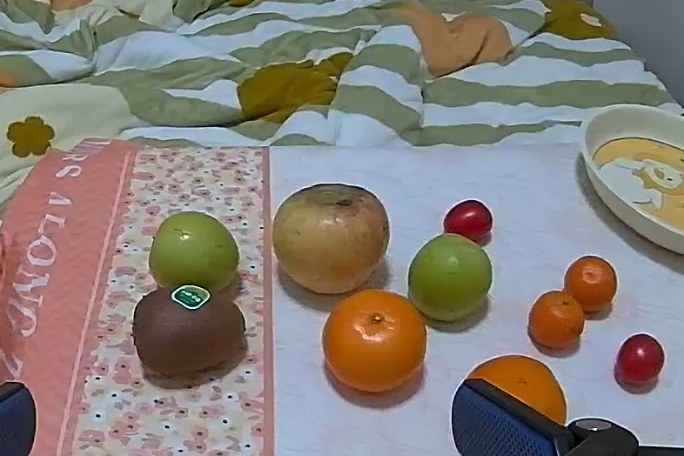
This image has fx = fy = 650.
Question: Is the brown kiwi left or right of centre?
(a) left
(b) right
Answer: (a)

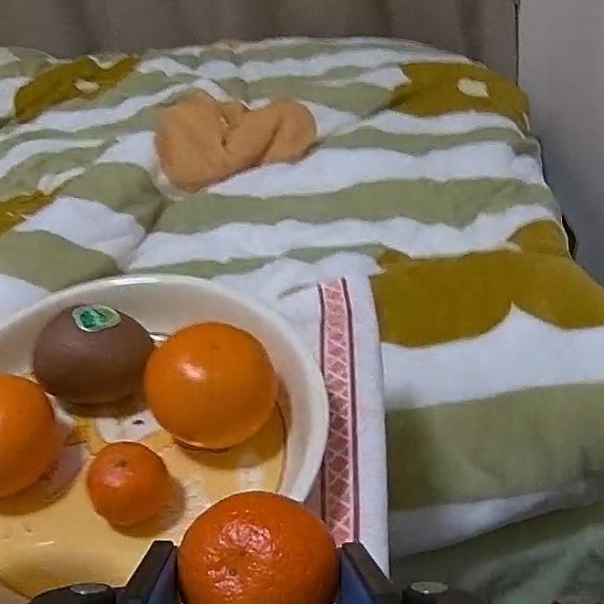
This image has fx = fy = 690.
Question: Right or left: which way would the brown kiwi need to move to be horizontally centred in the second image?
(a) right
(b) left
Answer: (a)

